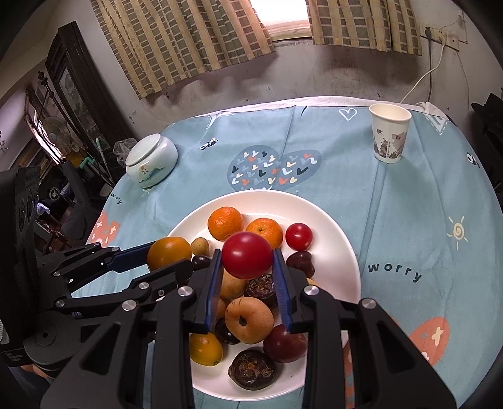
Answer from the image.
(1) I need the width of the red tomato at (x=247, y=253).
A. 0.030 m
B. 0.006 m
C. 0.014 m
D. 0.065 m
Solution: A
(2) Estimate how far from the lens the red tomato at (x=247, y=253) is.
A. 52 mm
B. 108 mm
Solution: B
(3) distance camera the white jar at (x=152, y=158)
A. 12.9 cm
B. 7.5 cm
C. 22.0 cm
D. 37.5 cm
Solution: D
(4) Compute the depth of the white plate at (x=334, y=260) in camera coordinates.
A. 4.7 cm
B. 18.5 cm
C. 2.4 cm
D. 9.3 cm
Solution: B
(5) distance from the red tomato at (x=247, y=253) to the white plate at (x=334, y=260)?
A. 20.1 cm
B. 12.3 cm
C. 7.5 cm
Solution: B
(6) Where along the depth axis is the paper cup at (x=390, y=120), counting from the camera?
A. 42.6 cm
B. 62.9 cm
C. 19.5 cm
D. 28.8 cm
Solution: C
